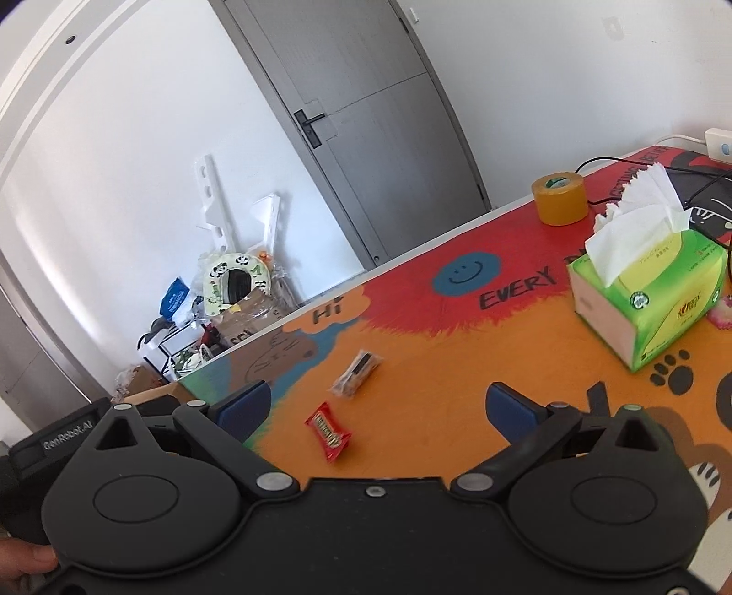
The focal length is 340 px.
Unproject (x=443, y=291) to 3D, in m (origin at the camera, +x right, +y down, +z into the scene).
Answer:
(0.084, -0.012, 0.417)

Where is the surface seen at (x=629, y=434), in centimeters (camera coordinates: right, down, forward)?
(6.9, 3.6, 6.8)

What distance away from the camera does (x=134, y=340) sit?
2.087m

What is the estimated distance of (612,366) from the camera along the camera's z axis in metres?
0.223

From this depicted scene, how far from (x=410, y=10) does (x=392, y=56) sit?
0.292 metres

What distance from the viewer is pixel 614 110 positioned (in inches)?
22.23

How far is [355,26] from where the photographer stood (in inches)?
53.39

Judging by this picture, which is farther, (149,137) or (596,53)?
(149,137)

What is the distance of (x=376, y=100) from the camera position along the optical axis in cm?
157.9

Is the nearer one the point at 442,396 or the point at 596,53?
the point at 442,396

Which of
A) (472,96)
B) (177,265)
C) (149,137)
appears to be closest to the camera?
(472,96)

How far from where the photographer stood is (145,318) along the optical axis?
6.594 ft

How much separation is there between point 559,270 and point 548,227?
0.105 m

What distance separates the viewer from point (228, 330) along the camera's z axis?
1.755m

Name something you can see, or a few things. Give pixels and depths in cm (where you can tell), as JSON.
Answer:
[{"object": "yellow tape roll", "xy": [559, 199], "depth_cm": 38.5}, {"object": "green tissue box", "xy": [650, 293], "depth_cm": 18.2}, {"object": "clear-wrapped snack", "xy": [356, 373]}, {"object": "red bar", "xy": [329, 431], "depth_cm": 29.5}]

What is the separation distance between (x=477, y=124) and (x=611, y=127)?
3.125 ft

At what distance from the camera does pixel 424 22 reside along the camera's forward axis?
121.1cm

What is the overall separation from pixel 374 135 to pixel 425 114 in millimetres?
306
